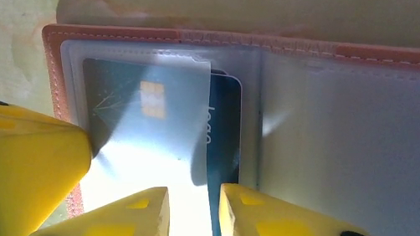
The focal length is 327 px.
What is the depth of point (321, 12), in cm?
7.8
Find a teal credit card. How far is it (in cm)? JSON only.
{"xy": [129, 98], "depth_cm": 10.7}
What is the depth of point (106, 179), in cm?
12.4
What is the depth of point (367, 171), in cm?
8.2
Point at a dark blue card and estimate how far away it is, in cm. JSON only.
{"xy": [226, 115], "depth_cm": 9.2}
